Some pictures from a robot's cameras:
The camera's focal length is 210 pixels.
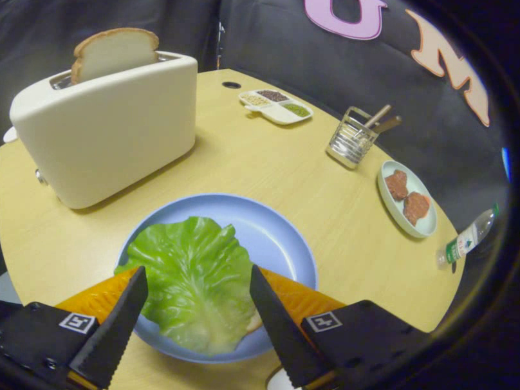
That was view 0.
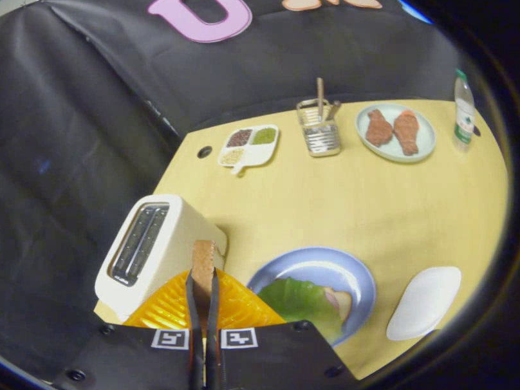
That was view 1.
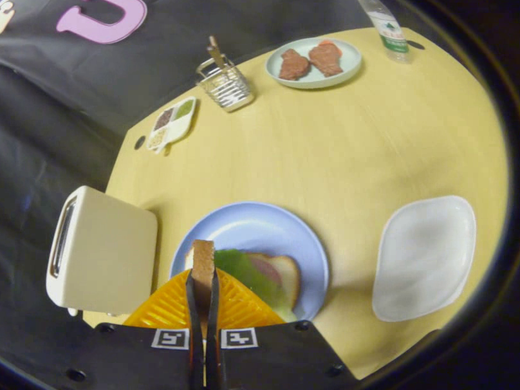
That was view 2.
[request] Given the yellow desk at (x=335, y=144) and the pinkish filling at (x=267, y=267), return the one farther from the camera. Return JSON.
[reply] {"result": "yellow desk"}
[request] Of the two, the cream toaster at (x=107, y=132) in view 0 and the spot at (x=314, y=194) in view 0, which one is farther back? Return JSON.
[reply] {"result": "spot at (x=314, y=194) in view 0"}
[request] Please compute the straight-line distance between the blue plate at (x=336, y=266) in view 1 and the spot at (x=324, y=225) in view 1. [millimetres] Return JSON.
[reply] {"result_mm": 92}
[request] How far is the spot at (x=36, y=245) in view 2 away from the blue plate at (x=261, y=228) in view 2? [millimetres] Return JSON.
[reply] {"result_mm": 708}
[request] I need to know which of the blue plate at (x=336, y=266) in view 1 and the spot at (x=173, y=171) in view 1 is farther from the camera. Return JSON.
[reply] {"result": "spot at (x=173, y=171) in view 1"}
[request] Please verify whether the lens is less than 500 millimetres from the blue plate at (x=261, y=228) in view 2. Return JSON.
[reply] {"result": true}
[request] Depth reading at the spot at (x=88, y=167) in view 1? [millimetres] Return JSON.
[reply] {"result_mm": 505}
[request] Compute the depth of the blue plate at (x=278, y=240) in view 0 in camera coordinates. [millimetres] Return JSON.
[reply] {"result_mm": 242}
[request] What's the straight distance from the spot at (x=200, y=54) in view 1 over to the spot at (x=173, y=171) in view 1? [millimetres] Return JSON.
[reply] {"result_mm": 466}
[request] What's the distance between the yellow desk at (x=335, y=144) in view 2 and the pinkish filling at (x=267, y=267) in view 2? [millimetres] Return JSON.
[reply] {"result_mm": 199}
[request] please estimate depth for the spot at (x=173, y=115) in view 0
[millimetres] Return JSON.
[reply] {"result_mm": 215}
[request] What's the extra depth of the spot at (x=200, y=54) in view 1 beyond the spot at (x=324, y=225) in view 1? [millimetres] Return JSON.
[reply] {"result_mm": 162}
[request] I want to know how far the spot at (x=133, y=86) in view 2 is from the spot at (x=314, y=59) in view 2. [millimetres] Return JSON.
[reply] {"result_mm": 611}
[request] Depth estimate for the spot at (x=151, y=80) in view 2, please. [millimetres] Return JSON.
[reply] {"result_mm": 553}
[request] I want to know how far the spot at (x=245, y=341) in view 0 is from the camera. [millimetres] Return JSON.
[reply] {"result_mm": 157}
